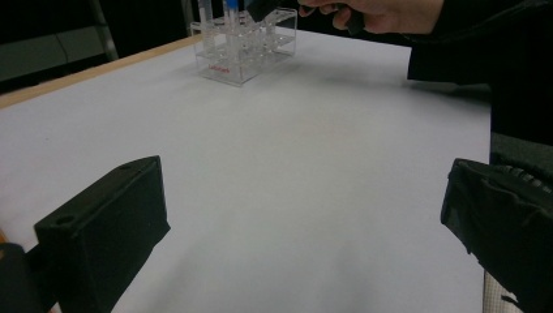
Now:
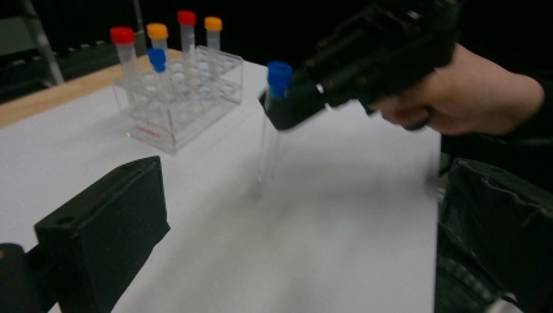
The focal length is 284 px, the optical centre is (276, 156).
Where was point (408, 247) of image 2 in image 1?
[463, 144]
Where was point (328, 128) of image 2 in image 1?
[377, 69]
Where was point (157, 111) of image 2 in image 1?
[227, 47]
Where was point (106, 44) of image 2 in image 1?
hidden
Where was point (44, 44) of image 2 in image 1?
[112, 48]
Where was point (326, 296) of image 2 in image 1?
[386, 171]
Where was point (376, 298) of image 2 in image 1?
[433, 174]
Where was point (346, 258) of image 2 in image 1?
[402, 150]
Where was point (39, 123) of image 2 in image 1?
[130, 71]
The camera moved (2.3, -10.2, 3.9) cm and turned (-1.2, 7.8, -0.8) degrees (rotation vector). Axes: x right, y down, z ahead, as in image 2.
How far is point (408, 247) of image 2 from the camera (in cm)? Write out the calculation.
In image 1: (463, 144)
Lens distortion: small
Corrected for the turn = (463, 144) rotated by (1.2, -7.8, 0.8) degrees = (412, 141)
Shift in y = 141 - 247 = -106 px
Pixels from centre = 141 - 156 = -15 px
Depth = (focal length · move down - pixels from centre · move ahead) / shift = (284 · (-10.2) - (-15) · 3.9) / (-106) = (-2896.8 - (-58.5)) / (-106) = -2838.3 / (-106) = 26.8 cm
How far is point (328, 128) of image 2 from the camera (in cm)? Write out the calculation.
In image 1: (377, 69)
Lens distortion: small
Corrected for the turn = (377, 69) rotated by (1.2, -7.8, 0.8) degrees = (337, 67)
Shift in y = 67 - 128 = -61 px
Pixels from centre = 67 - 156 = -89 px
Depth = (focal length · move down - pixels from centre · move ahead) / shift = (284 · (-10.2) - (-89) · 3.9) / (-61) = (-2896.8 - (-347.1)) / (-61) = -2549.7 / (-61) = 41.8 cm
